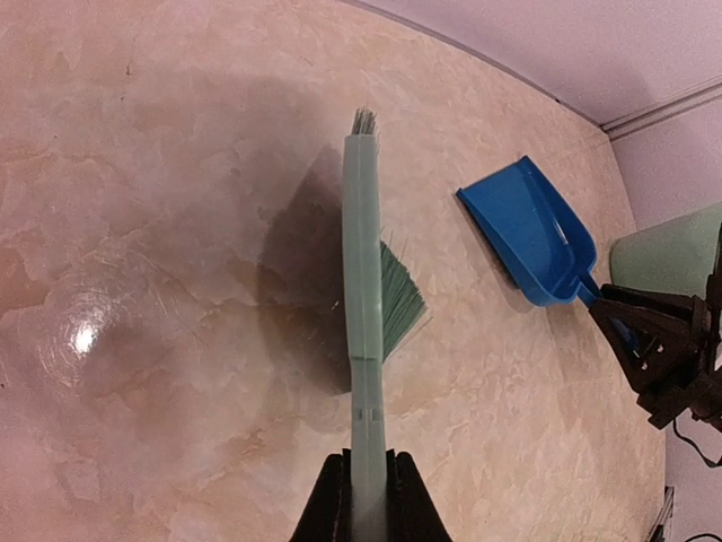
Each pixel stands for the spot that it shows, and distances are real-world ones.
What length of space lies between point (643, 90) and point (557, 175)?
317 mm

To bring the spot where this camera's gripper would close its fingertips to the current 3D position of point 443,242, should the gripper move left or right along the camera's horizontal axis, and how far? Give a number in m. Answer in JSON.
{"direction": "right", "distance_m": 0.051}

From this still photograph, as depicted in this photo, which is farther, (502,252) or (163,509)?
(502,252)

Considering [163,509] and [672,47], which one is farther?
[672,47]

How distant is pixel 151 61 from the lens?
15.9cm

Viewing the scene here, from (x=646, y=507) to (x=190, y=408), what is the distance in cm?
67.3

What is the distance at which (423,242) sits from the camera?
23.9 cm

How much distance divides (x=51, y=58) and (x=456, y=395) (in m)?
0.286

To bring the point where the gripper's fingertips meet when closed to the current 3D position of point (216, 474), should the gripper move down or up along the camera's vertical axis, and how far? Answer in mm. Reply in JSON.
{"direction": "down", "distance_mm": 32}

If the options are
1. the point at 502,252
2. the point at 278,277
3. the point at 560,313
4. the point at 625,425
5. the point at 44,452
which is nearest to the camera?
the point at 44,452

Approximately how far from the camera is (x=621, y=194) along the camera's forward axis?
549 mm

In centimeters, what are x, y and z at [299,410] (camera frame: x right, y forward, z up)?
(-2.8, 17.0, -6.2)

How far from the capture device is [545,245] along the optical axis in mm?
321

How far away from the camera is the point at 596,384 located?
353mm

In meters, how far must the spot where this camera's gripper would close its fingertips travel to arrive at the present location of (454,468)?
0.149

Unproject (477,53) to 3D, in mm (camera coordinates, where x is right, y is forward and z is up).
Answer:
(125, 375, 235)

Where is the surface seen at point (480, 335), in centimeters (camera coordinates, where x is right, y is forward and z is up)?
(7.7, 25.3, -4.2)

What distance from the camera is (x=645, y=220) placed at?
606mm

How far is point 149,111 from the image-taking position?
0.509 ft

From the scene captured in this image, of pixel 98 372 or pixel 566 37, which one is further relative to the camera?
pixel 566 37

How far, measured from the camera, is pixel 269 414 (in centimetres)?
16.1

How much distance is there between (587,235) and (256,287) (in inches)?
11.37

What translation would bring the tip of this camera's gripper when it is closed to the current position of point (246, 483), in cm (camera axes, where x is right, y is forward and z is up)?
(-5.0, 5.3, -3.9)

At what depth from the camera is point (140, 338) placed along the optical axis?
13.7 cm

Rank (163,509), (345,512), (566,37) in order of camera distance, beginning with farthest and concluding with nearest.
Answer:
1. (566,37)
2. (163,509)
3. (345,512)

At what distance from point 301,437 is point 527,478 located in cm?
19.4
